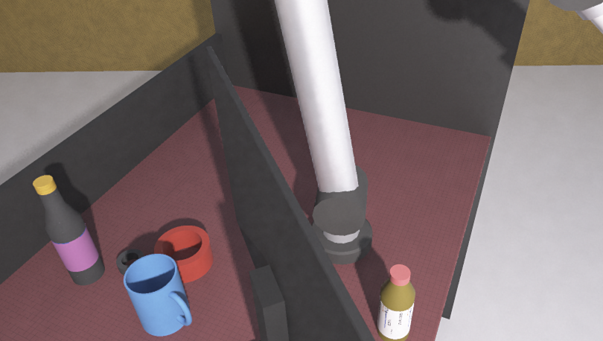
Could you figure out which of the point at column 234, row 30 and the bottle at column 396, row 306 is farther away?
Farther: the point at column 234, row 30
I'd like to know the distance between the bottle at column 396, row 306 and the mug at column 161, row 302.
About 36.7 cm.
i need the depth for the mug at column 161, row 302
Depth: 76.8 cm.
Say how much deeper the point at column 490, row 260 sits than the point at column 204, row 166.
Roughly 72.5 cm farther from the camera.
depth of the point at column 550, row 139
Close to 251.2 cm.
Checking: how far is the point at column 85, row 269 from my camera right now?
Approximately 88.7 cm.
Does the point at column 173, row 181 fall at a range of less than 300 cm from the camera?
Yes.
how far between the point at column 85, row 269 and the point at column 490, row 260
That's roughly 154.1 cm.
